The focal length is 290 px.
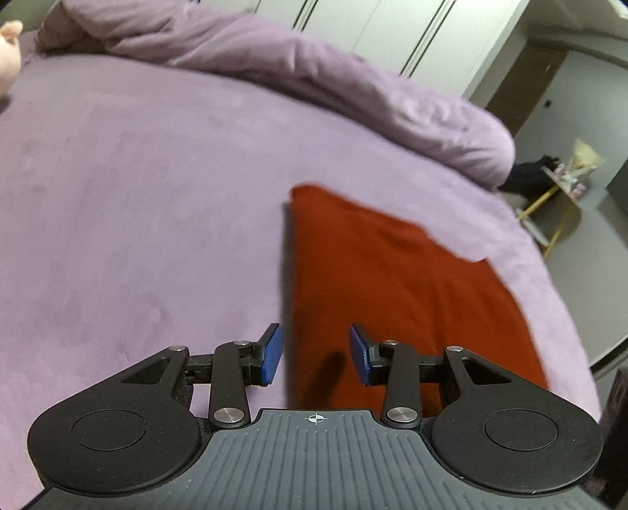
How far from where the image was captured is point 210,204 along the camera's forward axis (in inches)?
11.20

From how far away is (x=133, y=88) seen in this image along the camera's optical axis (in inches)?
16.21

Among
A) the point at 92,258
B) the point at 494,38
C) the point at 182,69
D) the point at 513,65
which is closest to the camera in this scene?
the point at 92,258

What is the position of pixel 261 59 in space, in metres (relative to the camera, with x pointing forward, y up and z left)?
(0.582, 0.480, 0.124)

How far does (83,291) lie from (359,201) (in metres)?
0.347

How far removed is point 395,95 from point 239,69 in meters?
0.400

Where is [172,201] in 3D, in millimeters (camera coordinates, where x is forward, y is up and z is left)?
(266, 57, 141)

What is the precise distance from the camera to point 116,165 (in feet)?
0.876

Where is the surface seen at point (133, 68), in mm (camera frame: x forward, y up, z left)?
(487, 451, 427)

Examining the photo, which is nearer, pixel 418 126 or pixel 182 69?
pixel 182 69

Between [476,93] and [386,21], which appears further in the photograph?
[476,93]

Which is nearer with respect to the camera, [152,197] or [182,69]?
[152,197]

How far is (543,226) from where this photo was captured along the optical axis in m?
1.738

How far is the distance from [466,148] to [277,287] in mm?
741

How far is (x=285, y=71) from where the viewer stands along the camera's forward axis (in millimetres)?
611

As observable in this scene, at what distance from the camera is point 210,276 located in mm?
227

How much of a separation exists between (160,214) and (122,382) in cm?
21.7

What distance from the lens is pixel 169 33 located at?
1.701ft

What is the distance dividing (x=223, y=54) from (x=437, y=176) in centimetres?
60.1

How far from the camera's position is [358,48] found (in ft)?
5.096

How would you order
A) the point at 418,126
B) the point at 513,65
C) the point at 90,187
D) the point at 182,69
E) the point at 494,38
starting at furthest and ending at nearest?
1. the point at 513,65
2. the point at 494,38
3. the point at 418,126
4. the point at 182,69
5. the point at 90,187

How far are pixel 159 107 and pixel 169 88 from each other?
0.368 ft

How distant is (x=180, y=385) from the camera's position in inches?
2.98
